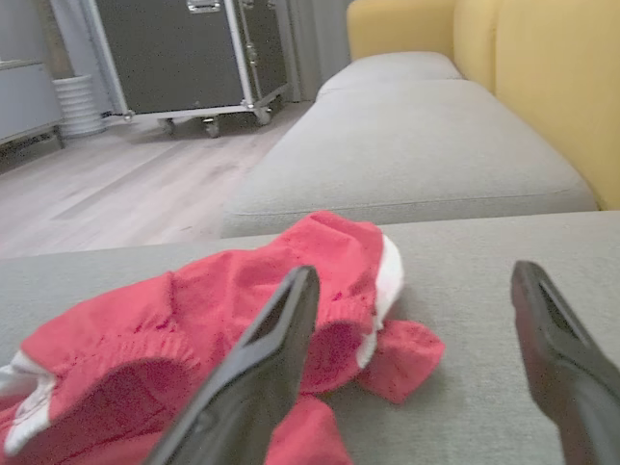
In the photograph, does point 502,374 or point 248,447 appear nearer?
point 248,447

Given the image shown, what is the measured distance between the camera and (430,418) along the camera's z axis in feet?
0.78

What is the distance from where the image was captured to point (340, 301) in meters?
0.22

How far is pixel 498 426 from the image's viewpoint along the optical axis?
0.22 m

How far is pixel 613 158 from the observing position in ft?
1.98

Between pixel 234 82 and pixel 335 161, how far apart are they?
2.11 meters

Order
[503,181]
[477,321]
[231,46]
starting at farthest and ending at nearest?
[231,46]
[503,181]
[477,321]

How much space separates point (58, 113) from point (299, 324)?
332.9cm

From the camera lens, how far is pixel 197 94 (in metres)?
2.78

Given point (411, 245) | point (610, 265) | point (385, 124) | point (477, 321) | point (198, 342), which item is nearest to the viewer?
point (198, 342)

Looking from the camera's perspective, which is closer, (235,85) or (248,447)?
(248,447)

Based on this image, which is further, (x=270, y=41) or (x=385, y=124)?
(x=270, y=41)

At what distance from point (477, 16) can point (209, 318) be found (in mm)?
1819

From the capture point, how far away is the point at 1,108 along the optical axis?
268.0 centimetres

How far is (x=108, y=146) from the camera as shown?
2981mm

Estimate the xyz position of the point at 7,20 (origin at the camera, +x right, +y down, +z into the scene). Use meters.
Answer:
(-1.772, -1.259, 3.190)

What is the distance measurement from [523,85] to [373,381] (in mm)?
1102

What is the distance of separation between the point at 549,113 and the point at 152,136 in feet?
8.64

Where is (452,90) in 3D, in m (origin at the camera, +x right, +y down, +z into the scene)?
(0.399, -0.406, 1.303)

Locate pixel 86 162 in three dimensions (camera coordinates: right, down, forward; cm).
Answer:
(-111.2, -35.5, 268.0)

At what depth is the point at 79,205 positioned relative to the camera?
2.01 meters

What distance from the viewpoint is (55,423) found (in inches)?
8.29

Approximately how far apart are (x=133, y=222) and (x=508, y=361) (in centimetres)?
166.6
